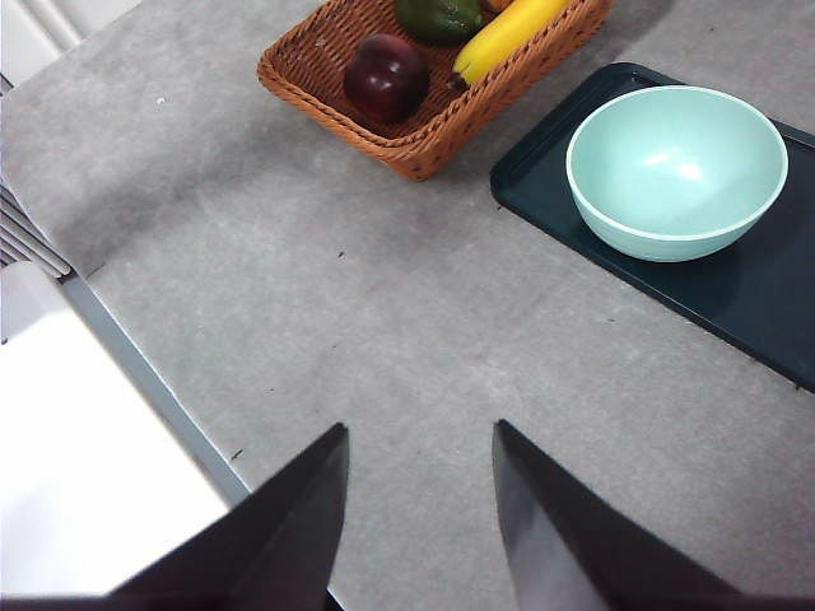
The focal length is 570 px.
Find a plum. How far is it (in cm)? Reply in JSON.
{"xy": [385, 77], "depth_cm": 43.2}
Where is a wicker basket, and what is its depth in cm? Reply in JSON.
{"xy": [420, 134], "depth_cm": 38.1}
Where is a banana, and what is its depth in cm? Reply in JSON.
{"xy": [516, 31], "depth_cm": 42.9}
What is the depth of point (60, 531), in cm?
35.4
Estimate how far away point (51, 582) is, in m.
0.339
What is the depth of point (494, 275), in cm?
38.9
